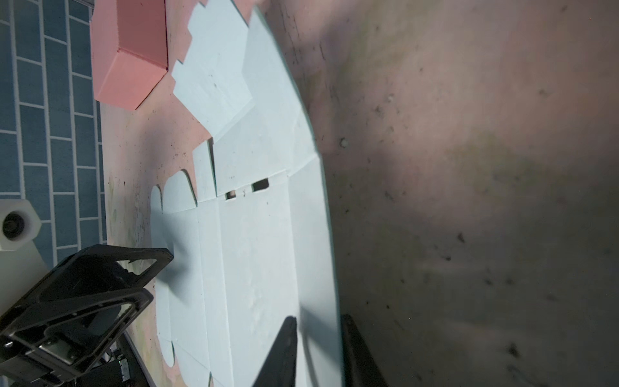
pixel (365, 196) distance to camera = 9.6 centimeters.
distance from camera to the sheet seen at (251, 234) = 13.8 centimeters.
lens-to-pixel (197, 53) distance = 14.9 centimeters.
pixel (497, 103) distance to camera = 6.7 centimeters.
